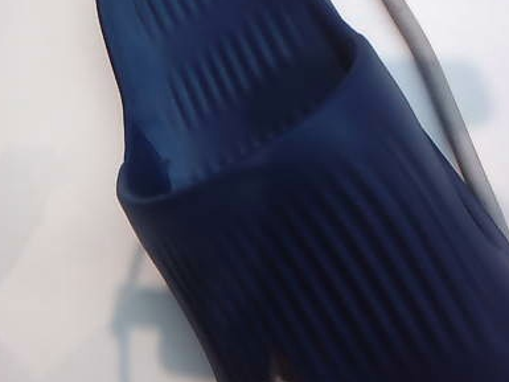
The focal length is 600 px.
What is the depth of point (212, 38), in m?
0.250
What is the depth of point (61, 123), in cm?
30.5
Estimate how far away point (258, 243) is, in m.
0.175
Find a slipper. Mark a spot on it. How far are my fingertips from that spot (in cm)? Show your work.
Where the fingertips would meet: pixel (128, 363), depth ≈ 9.6 cm
Slipper: pixel (340, 272), depth ≈ 17.0 cm
Forward = object depth − fingertip depth = 17.0 − 9.6 = 7.4 cm
Right of the fingertips ≈ 5.3 cm
Down from the fingertips ≈ 0.3 cm
Distance = √(forward² + right² + down²) = √(7.4² + 5.3² + 0.3²) = 9.1 cm
